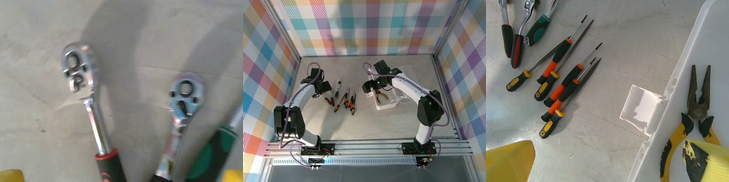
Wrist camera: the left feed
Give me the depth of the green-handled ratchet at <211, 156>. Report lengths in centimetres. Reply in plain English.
The camera is separated from the green-handled ratchet at <211, 156> by 17.8 cm.
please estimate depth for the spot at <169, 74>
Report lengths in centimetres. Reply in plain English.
The estimated depth of the spot at <169, 74> from the camera is 19.2 cm.
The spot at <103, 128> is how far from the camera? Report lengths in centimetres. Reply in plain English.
The spot at <103, 128> sits 17.5 cm from the camera.
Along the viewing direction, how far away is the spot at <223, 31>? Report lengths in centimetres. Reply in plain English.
From the viewpoint of this photo, the spot at <223, 31> is 19.6 cm away.
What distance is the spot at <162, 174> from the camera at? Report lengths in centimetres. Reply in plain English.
Seen from the camera, the spot at <162, 174> lies at a depth of 17.7 cm.
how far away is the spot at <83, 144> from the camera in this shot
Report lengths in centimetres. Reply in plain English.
The z-distance from the camera to the spot at <83, 144> is 18.5 cm.
